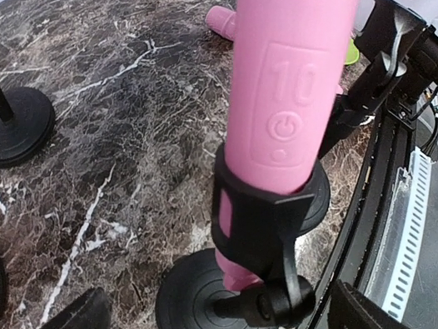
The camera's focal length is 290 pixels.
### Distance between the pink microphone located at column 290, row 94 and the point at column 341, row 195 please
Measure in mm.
They're about 285 mm apart.

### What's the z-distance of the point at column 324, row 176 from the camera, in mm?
The depth is 314 mm.

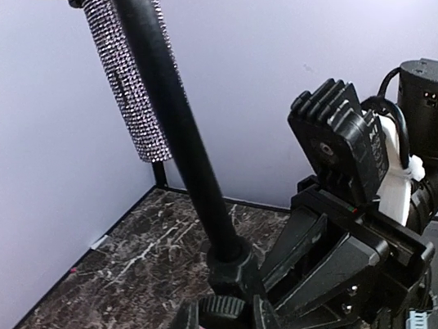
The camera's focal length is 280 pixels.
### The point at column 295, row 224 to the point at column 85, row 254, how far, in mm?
Roughly 728 mm in a straight line.

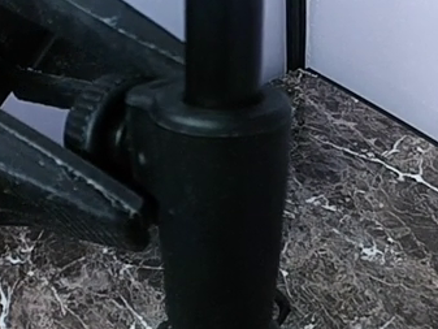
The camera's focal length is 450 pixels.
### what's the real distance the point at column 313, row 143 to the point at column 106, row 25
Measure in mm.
approx 650 mm

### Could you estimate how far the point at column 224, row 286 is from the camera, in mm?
About 63 mm.

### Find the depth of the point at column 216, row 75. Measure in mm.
I'd say 53 mm.

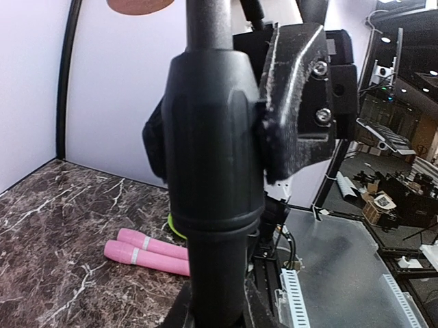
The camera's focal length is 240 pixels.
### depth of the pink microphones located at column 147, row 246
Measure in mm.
Around 468 mm.

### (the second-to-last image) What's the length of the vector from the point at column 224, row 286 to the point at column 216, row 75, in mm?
About 30 mm.

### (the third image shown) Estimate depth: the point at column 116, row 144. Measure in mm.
The point at column 116, row 144 sits about 68 mm away.

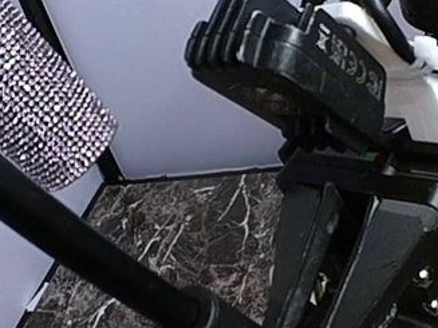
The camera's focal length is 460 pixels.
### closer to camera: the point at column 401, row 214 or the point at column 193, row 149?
The nearer one is the point at column 401, row 214.

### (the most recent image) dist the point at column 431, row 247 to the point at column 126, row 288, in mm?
92 mm

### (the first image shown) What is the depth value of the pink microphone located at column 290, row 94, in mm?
The camera is 73 mm from the pink microphone located at column 290, row 94.

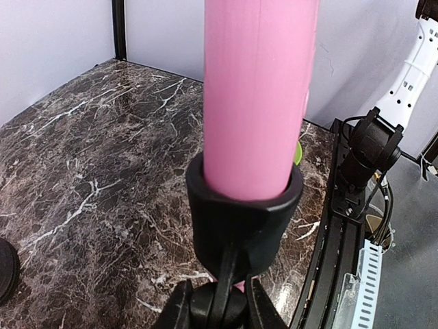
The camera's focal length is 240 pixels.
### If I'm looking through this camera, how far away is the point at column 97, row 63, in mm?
It's 664 mm away.

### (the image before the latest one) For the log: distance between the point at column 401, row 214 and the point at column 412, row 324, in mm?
Just about 50 mm.

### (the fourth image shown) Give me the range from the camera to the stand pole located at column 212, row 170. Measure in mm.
Around 51 mm.

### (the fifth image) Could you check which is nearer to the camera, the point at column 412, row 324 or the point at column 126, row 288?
The point at column 126, row 288 is closer to the camera.

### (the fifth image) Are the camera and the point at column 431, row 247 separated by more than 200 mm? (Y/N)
N.

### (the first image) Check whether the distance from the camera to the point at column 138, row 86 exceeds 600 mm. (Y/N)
N.

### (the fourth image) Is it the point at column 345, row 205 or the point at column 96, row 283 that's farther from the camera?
The point at column 345, row 205 is further.

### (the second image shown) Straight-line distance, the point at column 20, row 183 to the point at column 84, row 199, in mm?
Straight line: 206 mm.

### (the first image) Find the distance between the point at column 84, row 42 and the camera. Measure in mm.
Looks like 363 mm.

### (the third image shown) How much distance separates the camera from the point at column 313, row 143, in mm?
I'd estimate 699 mm.

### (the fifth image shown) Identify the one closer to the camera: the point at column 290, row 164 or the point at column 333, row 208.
It looks like the point at column 333, row 208 is nearer.

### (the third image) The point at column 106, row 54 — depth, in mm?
74 mm from the camera.

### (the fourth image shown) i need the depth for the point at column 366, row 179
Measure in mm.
That's 3376 mm.

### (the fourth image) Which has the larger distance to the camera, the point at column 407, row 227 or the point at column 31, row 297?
The point at column 407, row 227 is further.

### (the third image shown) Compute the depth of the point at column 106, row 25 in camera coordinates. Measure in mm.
It's 72 mm away.

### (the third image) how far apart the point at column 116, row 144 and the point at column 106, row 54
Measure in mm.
I'd say 18 mm.

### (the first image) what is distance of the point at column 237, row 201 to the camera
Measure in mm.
I'd say 96 mm.

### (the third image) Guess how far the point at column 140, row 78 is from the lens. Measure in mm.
73 mm or so.

